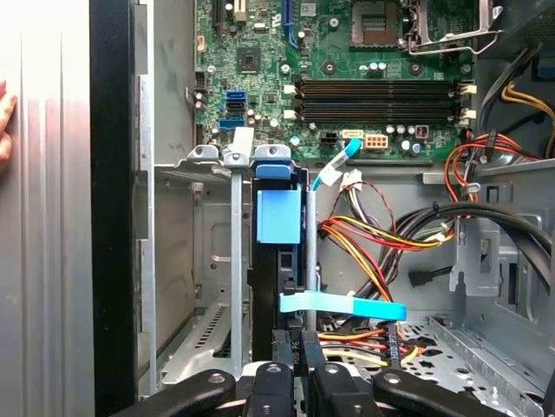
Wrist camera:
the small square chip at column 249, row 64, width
0.8 in
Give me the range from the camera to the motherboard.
11.9 in
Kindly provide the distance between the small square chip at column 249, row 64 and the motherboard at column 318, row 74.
2.5 in
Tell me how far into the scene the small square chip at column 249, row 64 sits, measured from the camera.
12.0 in
